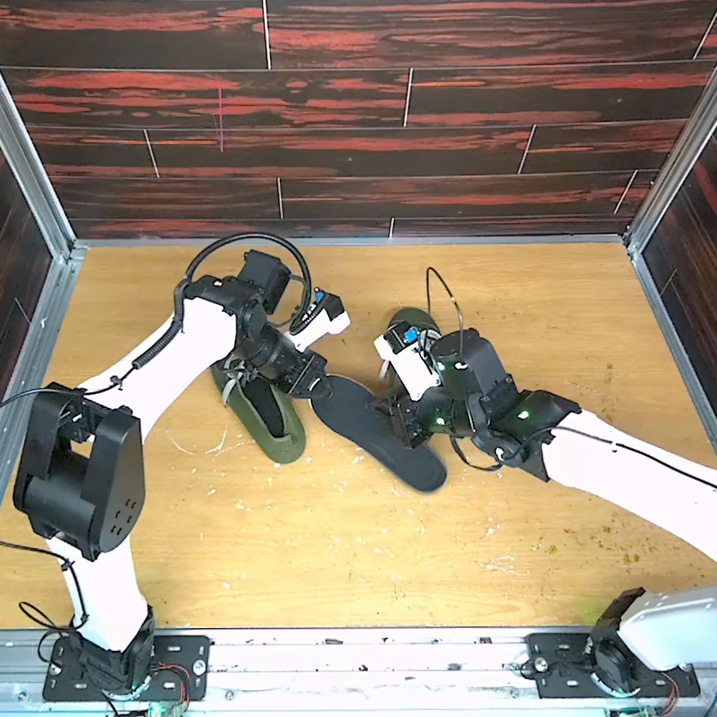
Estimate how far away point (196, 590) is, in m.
0.82
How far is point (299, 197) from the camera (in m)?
1.16
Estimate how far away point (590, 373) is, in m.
1.03
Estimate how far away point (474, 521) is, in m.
0.87
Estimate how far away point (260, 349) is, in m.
0.74
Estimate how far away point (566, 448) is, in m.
0.56
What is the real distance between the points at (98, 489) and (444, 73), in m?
0.79
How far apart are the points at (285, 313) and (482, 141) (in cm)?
53.0
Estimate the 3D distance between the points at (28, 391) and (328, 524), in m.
0.57
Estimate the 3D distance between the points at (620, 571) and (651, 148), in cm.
72.7
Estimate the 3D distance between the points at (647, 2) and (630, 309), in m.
0.53
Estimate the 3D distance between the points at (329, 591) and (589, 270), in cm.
78.3
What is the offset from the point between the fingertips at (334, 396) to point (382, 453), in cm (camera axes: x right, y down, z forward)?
6.8, 8.1, 0.1
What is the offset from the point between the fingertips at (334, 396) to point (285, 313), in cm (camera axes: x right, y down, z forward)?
-6.5, -11.9, -7.0
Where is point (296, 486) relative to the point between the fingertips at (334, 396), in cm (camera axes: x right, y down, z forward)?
-5.6, 14.6, 6.0
